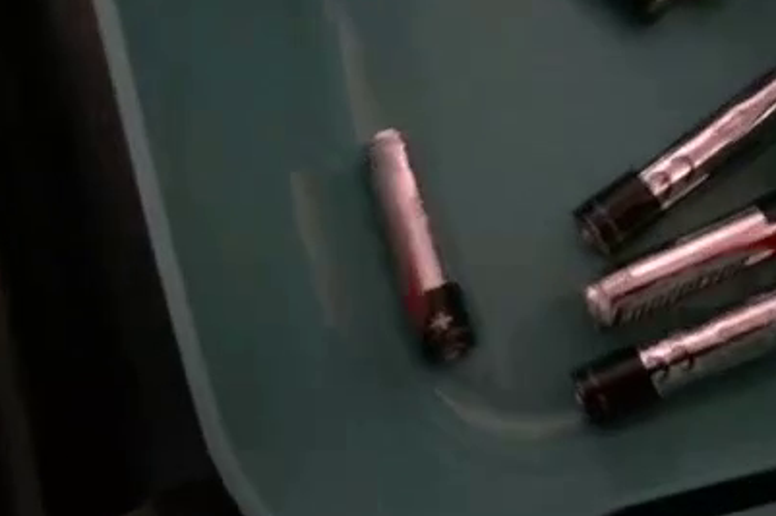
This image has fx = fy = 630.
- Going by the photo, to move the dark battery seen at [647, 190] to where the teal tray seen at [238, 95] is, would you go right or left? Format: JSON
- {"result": "left"}
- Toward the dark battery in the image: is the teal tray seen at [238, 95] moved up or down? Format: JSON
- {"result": "down"}
